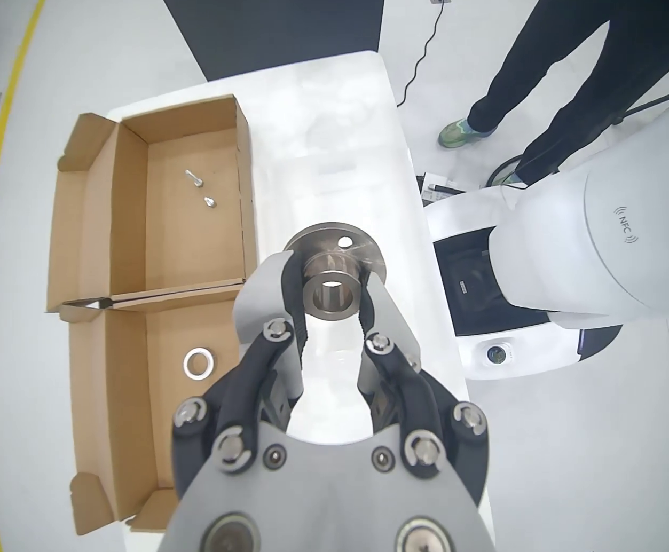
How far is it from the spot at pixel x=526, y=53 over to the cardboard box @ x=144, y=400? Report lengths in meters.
1.403 m.
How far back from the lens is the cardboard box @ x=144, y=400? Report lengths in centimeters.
38.8 cm.
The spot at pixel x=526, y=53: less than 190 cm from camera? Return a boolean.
True
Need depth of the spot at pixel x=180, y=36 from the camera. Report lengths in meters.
1.408 m.
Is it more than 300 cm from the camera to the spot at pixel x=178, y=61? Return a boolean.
False
